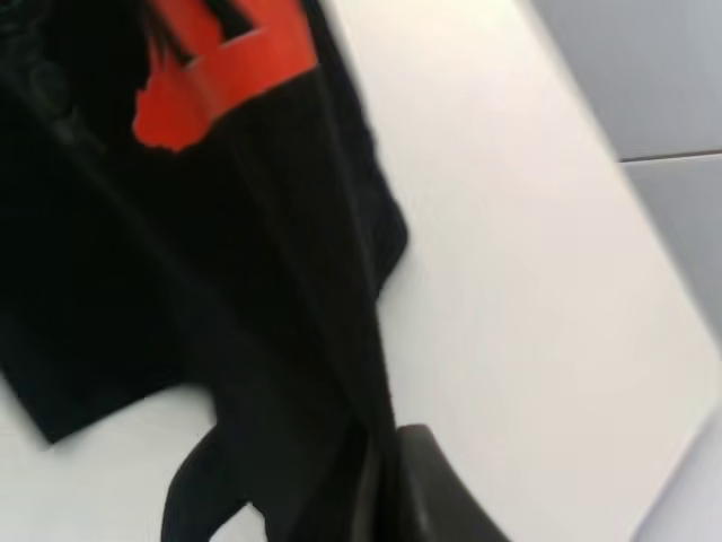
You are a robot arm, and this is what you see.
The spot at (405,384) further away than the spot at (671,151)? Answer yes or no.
No.
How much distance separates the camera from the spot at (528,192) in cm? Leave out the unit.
44.8
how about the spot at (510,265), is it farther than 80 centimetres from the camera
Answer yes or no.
No.
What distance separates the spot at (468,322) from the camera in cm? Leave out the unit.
42.4
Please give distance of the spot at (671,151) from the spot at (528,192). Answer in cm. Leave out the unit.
16.4
